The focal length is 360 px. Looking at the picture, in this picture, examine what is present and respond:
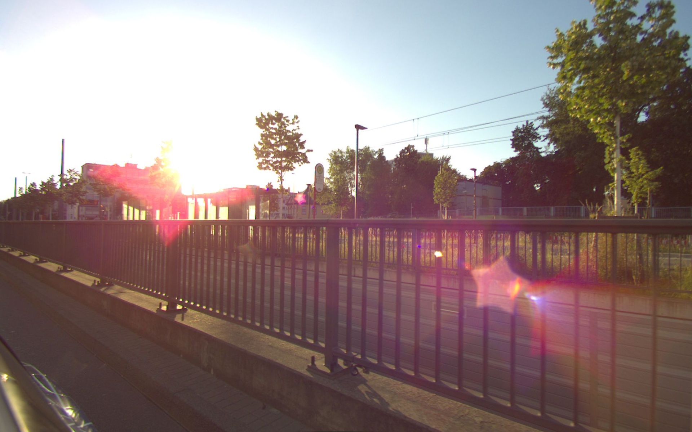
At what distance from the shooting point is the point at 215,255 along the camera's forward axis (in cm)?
1335

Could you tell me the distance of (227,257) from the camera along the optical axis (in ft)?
41.8

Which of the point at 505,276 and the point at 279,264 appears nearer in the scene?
the point at 505,276

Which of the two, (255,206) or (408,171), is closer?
(255,206)

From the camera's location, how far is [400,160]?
7550 cm

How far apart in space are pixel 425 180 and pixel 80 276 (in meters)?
61.9

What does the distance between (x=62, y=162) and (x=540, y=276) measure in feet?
150

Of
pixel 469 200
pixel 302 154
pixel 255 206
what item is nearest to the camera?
pixel 302 154

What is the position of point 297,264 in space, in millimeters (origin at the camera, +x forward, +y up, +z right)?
(10288, -1383, -1231)

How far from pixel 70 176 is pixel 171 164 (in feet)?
69.2

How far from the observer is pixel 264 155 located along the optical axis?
13.1 m

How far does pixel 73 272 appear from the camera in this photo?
279 inches

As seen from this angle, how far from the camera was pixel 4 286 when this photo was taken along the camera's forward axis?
8.18 metres

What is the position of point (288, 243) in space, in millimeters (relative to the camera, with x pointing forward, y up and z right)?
(13325, -1052, -1949)

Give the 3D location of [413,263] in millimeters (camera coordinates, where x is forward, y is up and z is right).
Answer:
(8897, -1168, 1795)

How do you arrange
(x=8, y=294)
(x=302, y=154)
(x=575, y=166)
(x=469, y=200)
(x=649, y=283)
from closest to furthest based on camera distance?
(x=649, y=283), (x=8, y=294), (x=302, y=154), (x=575, y=166), (x=469, y=200)

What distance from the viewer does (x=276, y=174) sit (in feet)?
45.1

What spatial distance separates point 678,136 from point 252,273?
3915cm

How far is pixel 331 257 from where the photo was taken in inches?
392

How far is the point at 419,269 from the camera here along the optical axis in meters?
8.28

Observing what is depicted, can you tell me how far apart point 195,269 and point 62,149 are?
34.5 metres

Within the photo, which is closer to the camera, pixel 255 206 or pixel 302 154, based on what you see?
pixel 302 154

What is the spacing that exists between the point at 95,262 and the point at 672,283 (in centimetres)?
918
